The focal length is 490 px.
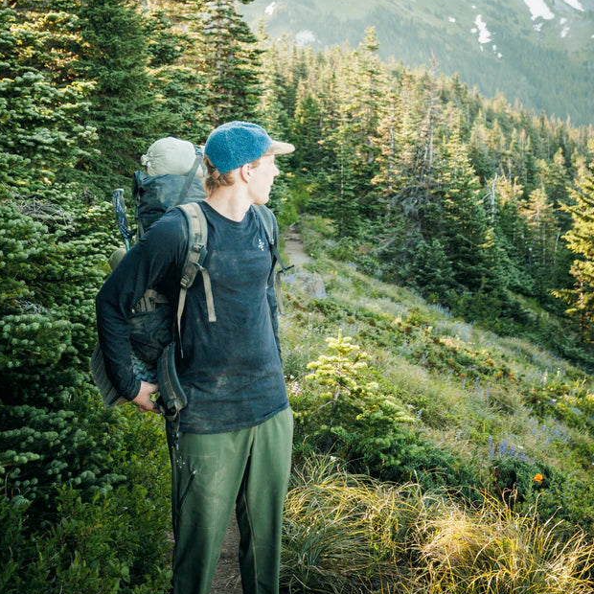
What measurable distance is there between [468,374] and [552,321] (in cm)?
1723

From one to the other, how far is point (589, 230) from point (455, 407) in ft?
64.8

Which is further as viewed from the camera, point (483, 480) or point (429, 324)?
point (429, 324)

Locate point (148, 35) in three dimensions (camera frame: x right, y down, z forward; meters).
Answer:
(-3.31, -5.83, 11.18)

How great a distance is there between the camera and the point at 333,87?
153 feet

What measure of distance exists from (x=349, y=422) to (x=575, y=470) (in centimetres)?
440

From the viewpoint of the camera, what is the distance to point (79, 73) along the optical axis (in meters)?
9.70

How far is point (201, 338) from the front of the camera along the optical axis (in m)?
2.12

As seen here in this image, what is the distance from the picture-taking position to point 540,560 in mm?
3074

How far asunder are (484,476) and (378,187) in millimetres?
30022

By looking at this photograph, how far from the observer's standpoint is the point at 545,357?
1811 centimetres

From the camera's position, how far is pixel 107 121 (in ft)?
32.1

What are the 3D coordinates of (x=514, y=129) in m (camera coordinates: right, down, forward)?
(34.68, -26.68, 79.06)

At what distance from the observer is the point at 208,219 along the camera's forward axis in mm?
2134

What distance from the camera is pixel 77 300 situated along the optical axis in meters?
3.49

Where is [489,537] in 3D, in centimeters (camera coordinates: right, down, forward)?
(128, 160, 322)

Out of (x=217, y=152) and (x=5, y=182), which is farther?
(x=5, y=182)

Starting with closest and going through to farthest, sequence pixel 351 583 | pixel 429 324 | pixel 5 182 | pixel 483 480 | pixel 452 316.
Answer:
pixel 351 583 → pixel 5 182 → pixel 483 480 → pixel 429 324 → pixel 452 316

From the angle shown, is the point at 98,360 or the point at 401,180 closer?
the point at 98,360

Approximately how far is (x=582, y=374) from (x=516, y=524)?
634 inches

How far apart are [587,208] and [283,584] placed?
26642 millimetres

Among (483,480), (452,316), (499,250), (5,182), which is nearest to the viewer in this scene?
(5,182)

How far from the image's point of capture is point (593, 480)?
20.0 feet
